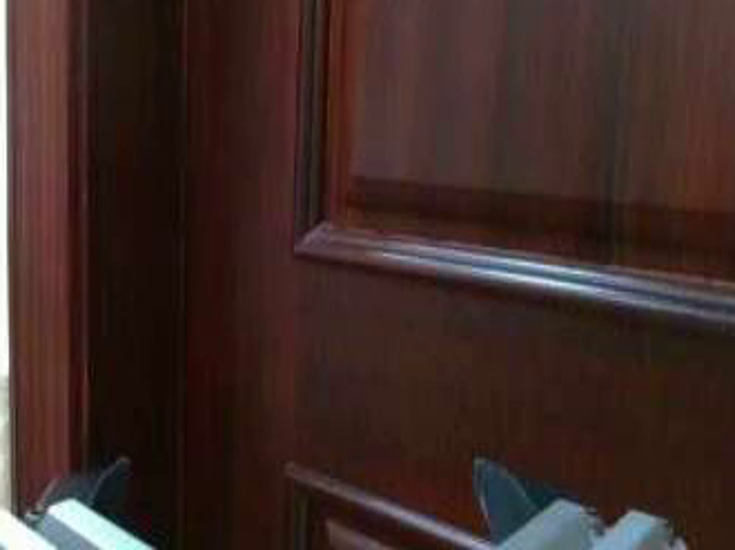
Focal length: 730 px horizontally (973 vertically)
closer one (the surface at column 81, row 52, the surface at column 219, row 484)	The surface at column 81, row 52
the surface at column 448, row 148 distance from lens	46 centimeters
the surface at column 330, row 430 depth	52 centimeters
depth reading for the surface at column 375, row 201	49 centimeters
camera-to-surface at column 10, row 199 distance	50 centimeters
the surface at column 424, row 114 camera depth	47 centimeters
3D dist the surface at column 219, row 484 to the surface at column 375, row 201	22 centimeters
